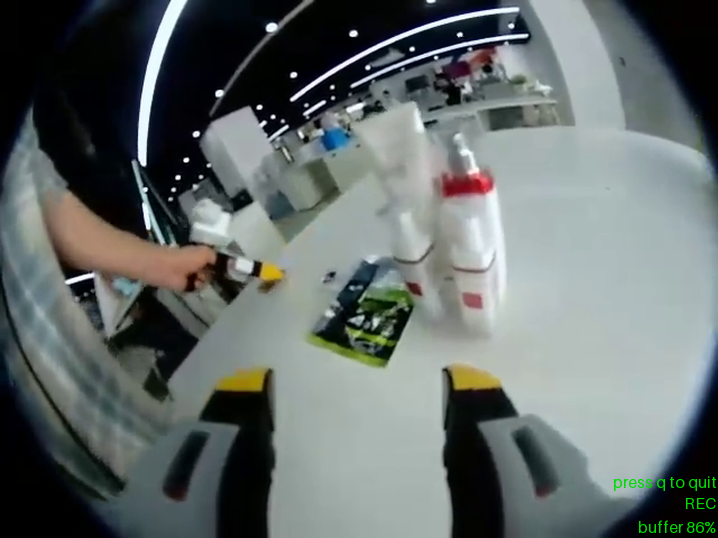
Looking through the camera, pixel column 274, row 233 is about 78.1in away.
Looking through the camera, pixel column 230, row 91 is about 105.6in away.
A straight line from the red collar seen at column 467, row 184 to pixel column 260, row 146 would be 184.2in long.
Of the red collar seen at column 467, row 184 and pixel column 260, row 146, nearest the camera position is the red collar seen at column 467, row 184.
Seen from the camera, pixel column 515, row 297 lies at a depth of 7.7in.
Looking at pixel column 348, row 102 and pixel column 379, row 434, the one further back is pixel column 348, row 102.
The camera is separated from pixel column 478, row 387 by 3.1in.
